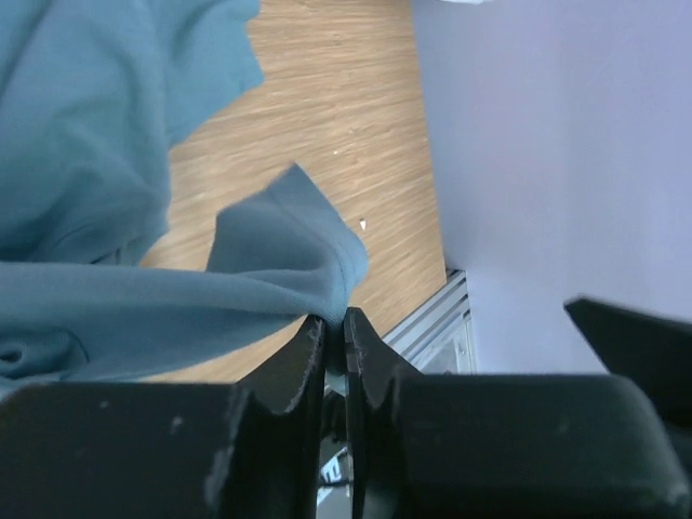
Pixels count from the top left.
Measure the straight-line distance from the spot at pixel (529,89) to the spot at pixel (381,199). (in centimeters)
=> 22.5 cm
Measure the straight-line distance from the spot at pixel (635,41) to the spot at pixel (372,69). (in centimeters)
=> 27.3 cm
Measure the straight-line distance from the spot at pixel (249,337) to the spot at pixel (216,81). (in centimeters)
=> 25.8 cm
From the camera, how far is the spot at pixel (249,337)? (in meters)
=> 0.166 m
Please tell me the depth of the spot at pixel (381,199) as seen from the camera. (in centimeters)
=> 51.8 cm
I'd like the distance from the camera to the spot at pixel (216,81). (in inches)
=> 13.5 in
